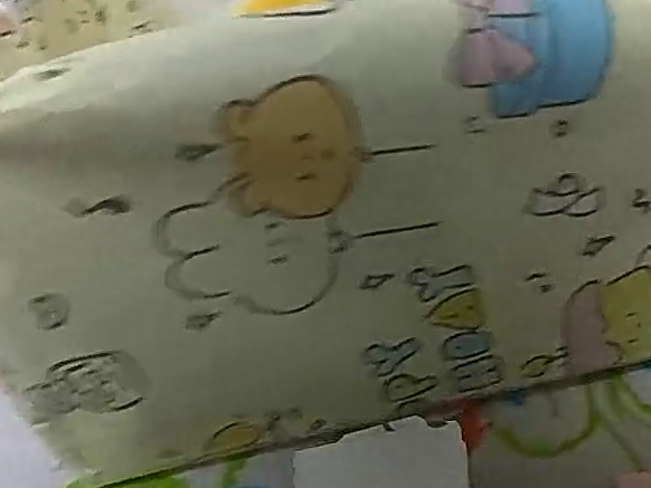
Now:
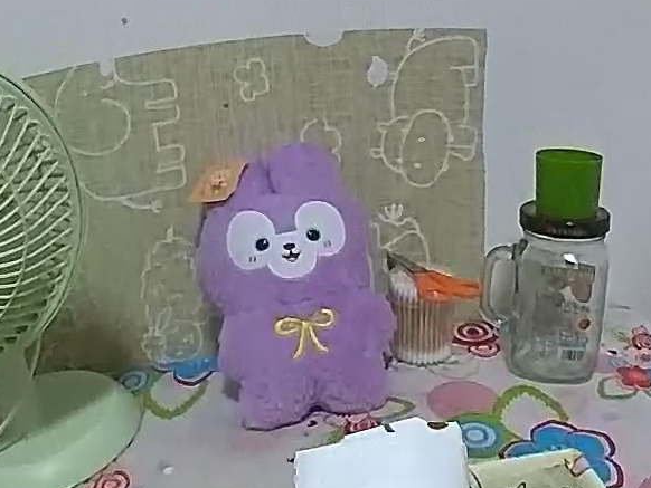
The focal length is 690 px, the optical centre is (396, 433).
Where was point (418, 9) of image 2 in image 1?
out of view
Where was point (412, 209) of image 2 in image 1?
out of view
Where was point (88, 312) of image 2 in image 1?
out of view
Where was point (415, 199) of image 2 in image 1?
out of view
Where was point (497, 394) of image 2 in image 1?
out of view
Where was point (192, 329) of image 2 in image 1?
out of view
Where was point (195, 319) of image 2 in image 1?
out of view
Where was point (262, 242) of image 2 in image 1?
out of view
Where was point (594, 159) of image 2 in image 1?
out of view
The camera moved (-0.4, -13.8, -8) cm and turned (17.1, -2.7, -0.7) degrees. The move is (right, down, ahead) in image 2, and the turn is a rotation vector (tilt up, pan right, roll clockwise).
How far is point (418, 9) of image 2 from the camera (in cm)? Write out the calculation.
Match in image 1: out of view, so can't triangulate
Depth ≈ 49.6 cm
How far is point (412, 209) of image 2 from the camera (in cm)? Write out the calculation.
Match in image 1: out of view, so can't triangulate
Depth ≈ 59.4 cm
